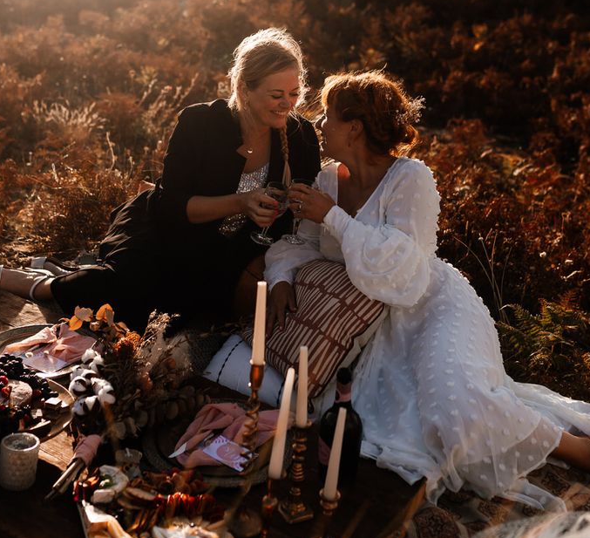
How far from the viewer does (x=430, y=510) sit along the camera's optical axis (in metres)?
2.80

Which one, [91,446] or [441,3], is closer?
[91,446]

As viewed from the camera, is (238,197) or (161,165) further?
(161,165)

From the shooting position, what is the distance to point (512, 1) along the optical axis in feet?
33.1

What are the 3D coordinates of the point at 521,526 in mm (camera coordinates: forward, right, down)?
(2753, 874, 991)

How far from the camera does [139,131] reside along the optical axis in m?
7.05

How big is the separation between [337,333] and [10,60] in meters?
7.64

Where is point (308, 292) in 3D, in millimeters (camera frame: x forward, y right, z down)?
(3320, 65, 110)

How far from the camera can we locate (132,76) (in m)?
8.10

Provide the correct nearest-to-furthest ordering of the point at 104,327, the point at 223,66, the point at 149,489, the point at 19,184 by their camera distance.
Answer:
the point at 149,489 → the point at 104,327 → the point at 19,184 → the point at 223,66

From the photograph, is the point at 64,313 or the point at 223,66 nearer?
the point at 64,313

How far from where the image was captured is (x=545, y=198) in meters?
5.61

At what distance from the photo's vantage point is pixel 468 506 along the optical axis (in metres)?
2.90

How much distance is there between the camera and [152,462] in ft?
8.39

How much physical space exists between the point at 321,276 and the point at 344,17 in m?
7.69

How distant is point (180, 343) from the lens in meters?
2.98

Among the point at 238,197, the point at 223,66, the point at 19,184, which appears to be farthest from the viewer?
the point at 223,66

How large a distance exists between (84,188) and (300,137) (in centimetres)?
213

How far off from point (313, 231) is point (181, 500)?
177 centimetres

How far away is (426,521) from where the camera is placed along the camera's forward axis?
274 cm

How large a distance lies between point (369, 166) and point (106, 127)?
4.57 meters

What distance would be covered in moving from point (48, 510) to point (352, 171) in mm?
2019

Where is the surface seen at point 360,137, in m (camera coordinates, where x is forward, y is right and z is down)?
(3.33, 0.31, -0.62)
